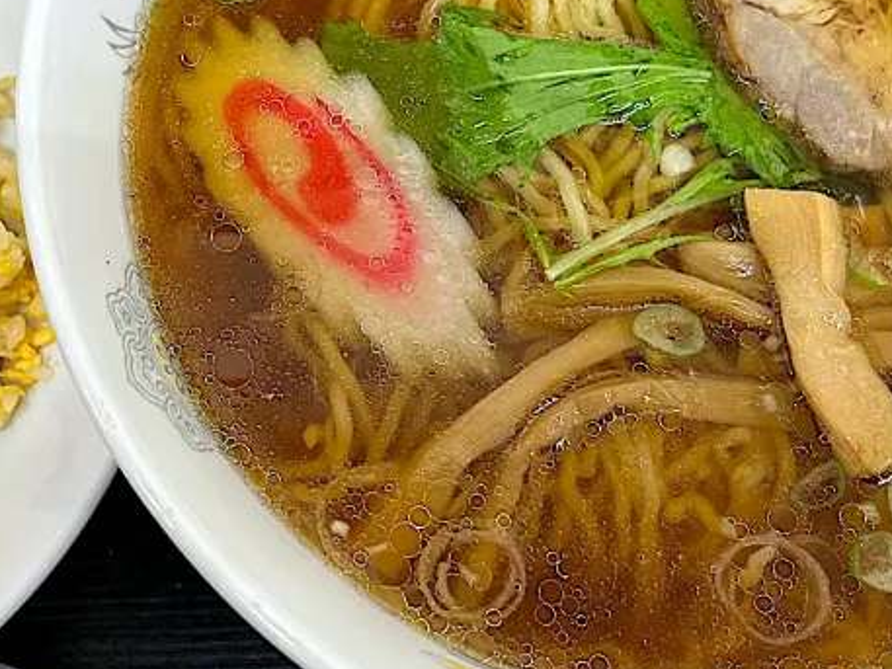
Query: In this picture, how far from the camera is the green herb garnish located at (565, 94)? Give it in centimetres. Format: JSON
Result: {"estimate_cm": 27.9}
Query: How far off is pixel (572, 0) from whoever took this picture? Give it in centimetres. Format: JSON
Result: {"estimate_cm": 28.8}
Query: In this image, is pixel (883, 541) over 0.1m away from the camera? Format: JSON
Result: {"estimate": true}
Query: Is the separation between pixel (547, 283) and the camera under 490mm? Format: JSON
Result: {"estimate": true}
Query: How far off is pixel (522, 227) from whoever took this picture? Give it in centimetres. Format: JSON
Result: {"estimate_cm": 27.9}
